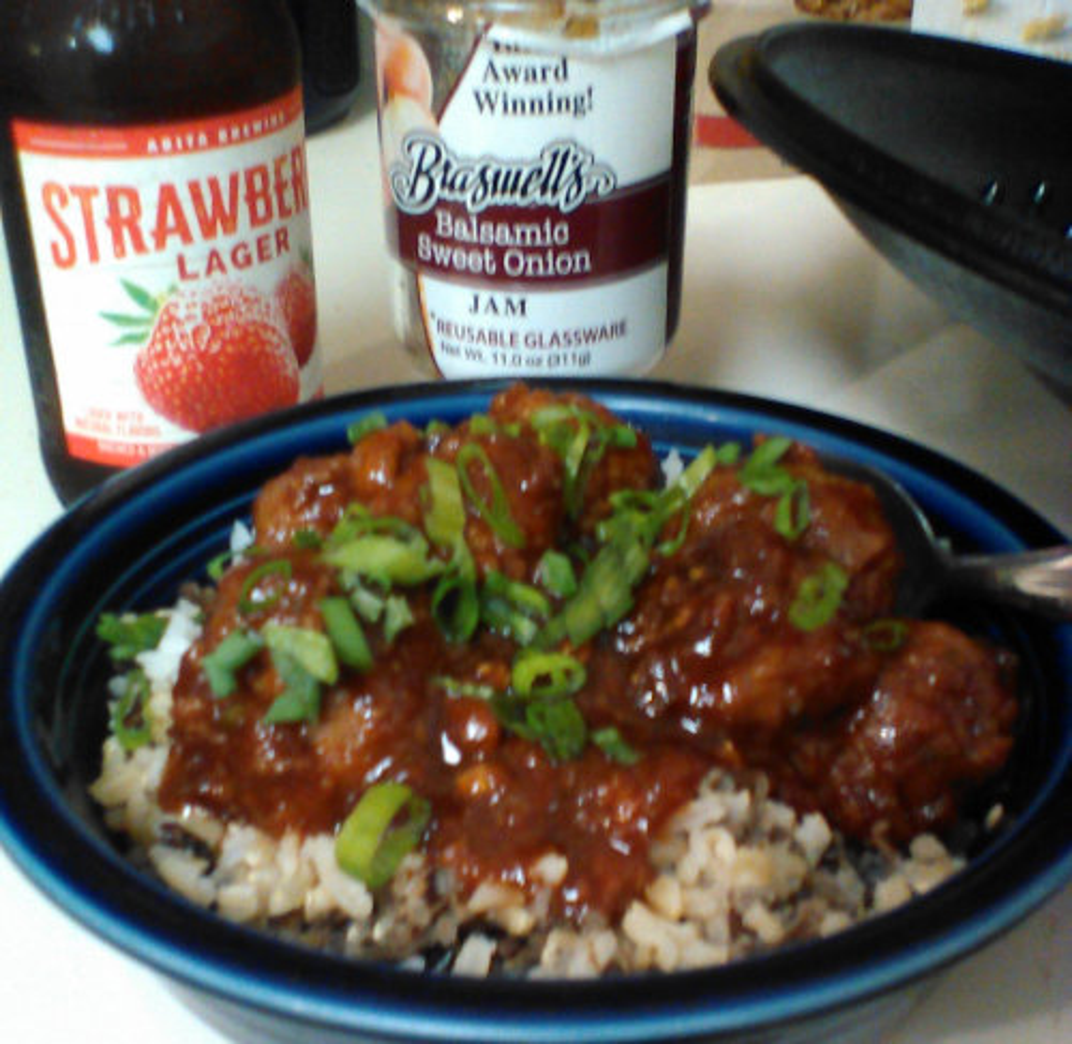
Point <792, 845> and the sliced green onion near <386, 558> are 87 millimetres apart.
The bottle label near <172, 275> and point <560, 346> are 91 millimetres apart.
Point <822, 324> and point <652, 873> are 262 millimetres apart.
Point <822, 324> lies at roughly 579 millimetres from the camera.
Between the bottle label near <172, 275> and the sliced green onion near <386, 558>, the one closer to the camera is the sliced green onion.
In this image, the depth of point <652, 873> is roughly 351 millimetres.
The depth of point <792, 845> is 360 millimetres.
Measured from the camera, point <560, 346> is 469 millimetres away.
